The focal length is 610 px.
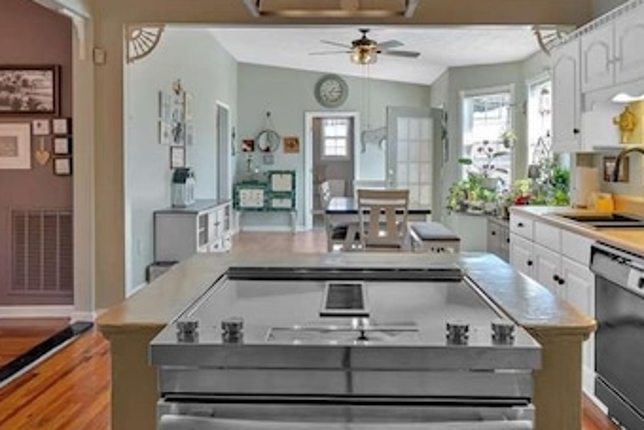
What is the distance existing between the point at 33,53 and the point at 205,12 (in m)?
1.37

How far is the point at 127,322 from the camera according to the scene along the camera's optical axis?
1.49 meters

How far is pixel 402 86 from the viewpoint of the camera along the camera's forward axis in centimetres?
1076

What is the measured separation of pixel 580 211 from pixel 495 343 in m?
3.14

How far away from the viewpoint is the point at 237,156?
10534mm

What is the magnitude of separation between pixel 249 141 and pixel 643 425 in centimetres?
876

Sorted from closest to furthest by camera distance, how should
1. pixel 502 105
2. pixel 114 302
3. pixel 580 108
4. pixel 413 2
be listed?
pixel 413 2 < pixel 580 108 < pixel 114 302 < pixel 502 105

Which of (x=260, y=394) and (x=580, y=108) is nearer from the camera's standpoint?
(x=260, y=394)

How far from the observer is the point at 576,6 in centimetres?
448

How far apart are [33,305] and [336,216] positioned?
2.76m

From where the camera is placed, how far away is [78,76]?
180 inches

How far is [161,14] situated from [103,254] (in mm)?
1906

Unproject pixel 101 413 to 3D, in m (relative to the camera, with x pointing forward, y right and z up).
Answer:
(3.12, -1.09, -0.98)

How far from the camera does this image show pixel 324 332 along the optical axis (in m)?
1.41

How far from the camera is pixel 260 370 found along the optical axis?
4.38 feet

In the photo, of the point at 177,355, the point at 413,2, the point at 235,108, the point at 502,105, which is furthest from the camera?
the point at 235,108

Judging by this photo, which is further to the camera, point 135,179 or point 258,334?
point 135,179

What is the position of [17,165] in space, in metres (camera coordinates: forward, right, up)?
(4.73, -2.34, 0.39)

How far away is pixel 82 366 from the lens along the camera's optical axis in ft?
12.4

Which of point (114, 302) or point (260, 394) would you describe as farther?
point (114, 302)

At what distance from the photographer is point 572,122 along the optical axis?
13.2 ft

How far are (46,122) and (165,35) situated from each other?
74.7 inches

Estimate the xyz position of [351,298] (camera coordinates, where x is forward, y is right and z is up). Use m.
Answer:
(1.72, 0.08, -0.23)
